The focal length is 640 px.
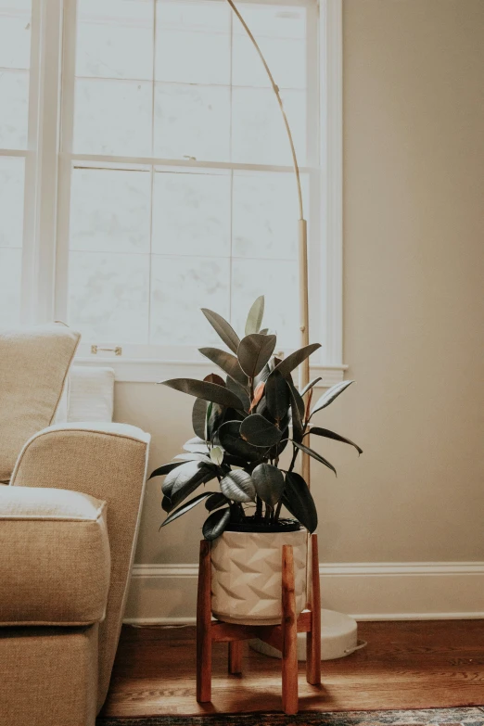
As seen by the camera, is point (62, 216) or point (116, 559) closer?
point (116, 559)

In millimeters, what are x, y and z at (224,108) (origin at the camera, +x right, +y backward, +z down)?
(-71, -2635, -1045)

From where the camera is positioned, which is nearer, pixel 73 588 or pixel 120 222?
pixel 73 588

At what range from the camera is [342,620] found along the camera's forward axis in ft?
6.77

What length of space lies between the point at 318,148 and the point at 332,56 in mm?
362

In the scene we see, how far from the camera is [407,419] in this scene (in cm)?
250

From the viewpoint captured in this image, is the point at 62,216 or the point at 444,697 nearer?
the point at 444,697

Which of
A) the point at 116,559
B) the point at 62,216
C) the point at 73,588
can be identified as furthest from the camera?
the point at 62,216

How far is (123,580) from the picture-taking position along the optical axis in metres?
1.41

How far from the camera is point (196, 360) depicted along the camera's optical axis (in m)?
2.49

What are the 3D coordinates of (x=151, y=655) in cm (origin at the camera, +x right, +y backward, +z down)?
(-27, -194, 89)

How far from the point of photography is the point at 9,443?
1653 mm

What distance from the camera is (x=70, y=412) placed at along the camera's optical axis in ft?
7.13

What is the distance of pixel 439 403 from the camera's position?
252cm

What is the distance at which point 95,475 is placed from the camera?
1377 millimetres

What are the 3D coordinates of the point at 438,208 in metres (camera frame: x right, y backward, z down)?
(0.79, -2.58, -0.62)

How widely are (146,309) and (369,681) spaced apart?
59.9 inches

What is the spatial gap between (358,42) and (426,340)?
1.24 m

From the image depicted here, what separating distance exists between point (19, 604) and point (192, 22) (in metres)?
2.38

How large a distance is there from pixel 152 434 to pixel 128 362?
0.94 ft

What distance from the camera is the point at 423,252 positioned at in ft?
8.40

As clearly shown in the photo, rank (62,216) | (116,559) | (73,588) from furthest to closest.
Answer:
1. (62,216)
2. (116,559)
3. (73,588)

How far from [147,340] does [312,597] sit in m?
1.20
